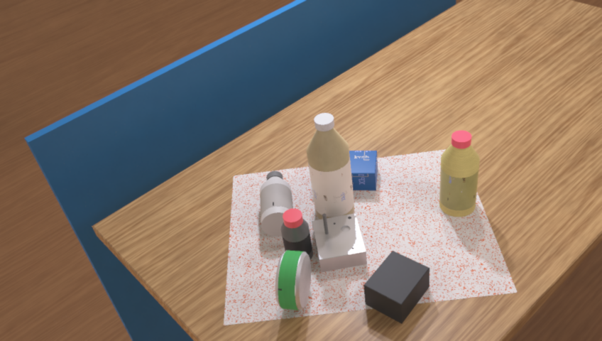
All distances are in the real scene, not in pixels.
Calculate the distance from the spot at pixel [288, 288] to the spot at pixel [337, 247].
~13 cm

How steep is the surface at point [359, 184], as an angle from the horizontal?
~90 degrees

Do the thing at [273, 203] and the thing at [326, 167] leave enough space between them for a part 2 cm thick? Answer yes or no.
yes

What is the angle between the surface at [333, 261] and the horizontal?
~90 degrees

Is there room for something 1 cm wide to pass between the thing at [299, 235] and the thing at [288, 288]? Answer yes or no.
yes

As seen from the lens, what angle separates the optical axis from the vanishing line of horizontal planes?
~40 degrees

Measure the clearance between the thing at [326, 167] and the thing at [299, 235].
~6 cm

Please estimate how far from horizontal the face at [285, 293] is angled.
~66 degrees

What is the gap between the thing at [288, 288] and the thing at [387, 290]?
~9 cm

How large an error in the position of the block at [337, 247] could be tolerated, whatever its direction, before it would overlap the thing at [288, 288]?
~2 cm

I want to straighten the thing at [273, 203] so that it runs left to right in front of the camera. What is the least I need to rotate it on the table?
~85 degrees

